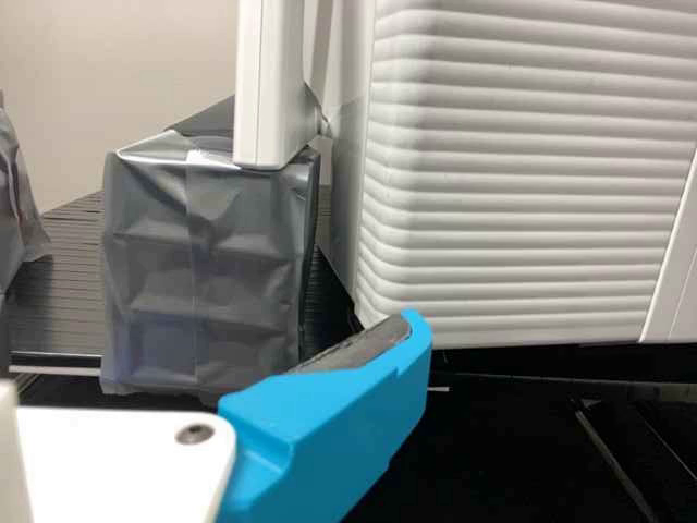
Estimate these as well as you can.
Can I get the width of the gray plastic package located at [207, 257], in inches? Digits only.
3.5

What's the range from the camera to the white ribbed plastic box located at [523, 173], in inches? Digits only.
7.2

